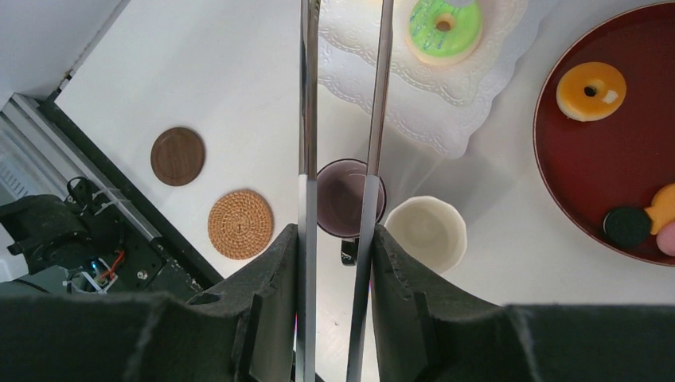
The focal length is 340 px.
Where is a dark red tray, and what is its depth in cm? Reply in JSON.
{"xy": [606, 159], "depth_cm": 41.3}
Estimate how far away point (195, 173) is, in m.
0.51
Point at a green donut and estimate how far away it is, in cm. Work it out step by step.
Pixel: (446, 25)
Edge pixels: (409, 29), (481, 33)
Span in pixels = sqrt((481 - 409)^2 + (33 - 29)^2) = 72 px
Physical span ≈ 6.3 cm
Distance from the camera = focal length * physical span / span in pixels = 340 * 6.3 / 72 = 29.8 cm
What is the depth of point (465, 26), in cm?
30.2
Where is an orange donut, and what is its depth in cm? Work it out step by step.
Pixel: (591, 85)
Edge pixels: (591, 62), (591, 120)
Span in pixels = 120 - 62 = 58 px
Physical span ≈ 6.8 cm
Distance from the camera = focal length * physical span / span in pixels = 340 * 6.8 / 58 = 39.9 cm
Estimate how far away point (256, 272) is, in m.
0.09
